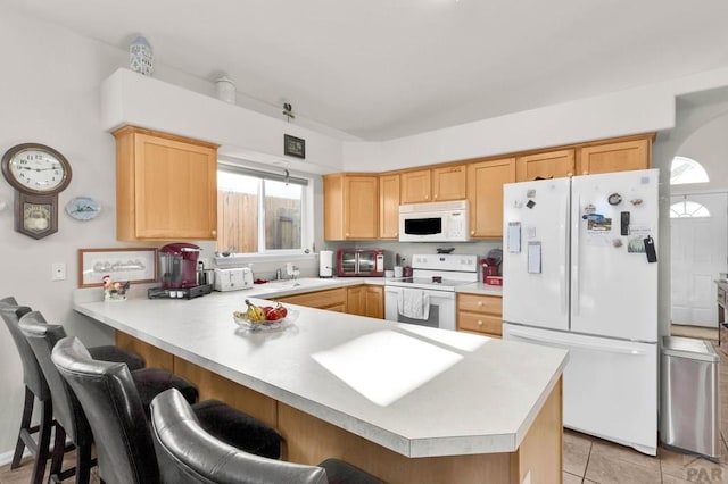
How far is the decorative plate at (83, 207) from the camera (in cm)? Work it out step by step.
Opposite edges: (65, 208), (101, 208)
Physical size ≈ 24.4 cm
Size in pixels = 101 - 65 = 36 px
Focal length ≈ 360 px
Distance from the camera = focal length * physical size / size in pixels = 360 * 24.4 / 36 = 244.0 cm
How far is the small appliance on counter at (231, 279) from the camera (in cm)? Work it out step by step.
Opposite edges: (214, 280), (253, 278)
Physical size ≈ 33.1 cm
Size in pixels = sqrt((253 - 214)^2 + (280 - 278)^2) = 39 px
Distance from the camera = focal length * physical size / size in pixels = 360 * 33.1 / 39 = 305.5 cm
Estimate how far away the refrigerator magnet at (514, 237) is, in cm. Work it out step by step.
Opposite edges: (514, 221), (513, 253)
Physical size ≈ 23.7 cm
Size in pixels = sqrt((514 - 513)^2 + (253 - 221)^2) = 32 px
Distance from the camera = focal length * physical size / size in pixels = 360 * 23.7 / 32 = 266.6 cm
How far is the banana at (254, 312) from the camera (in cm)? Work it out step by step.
Opposite edges: (245, 299), (264, 320)
Physical size ≈ 12.7 cm
Size in pixels = sqrt((264 - 245)^2 + (320 - 299)^2) = 28 px
Distance from the camera = focal length * physical size / size in pixels = 360 * 12.7 / 28 = 163.3 cm
